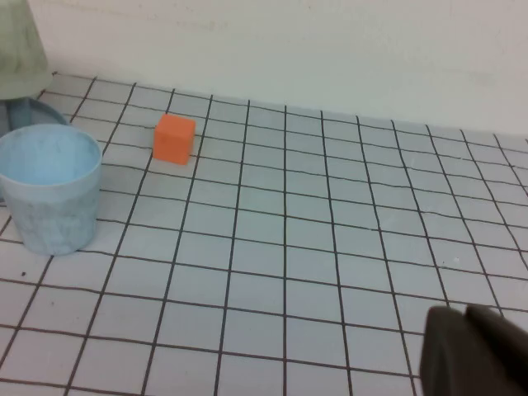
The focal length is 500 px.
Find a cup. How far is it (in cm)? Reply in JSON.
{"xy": [51, 199], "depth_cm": 31.6}
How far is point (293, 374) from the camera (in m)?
0.314
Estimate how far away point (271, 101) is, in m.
0.545
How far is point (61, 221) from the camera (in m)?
0.338
